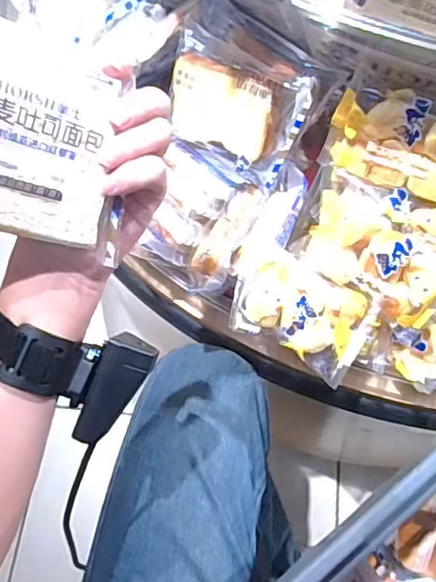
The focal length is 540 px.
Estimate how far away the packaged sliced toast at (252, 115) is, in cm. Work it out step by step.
Edges: (171, 79), (300, 134)
Actual size ~ 13.5 cm
Size in the image = sqrt((300 - 171)**2 + (134 - 79)**2) = 140 px
Depth = focal length * actual size / size in the image = 540 * 13.5 / 140 = 52.1 cm
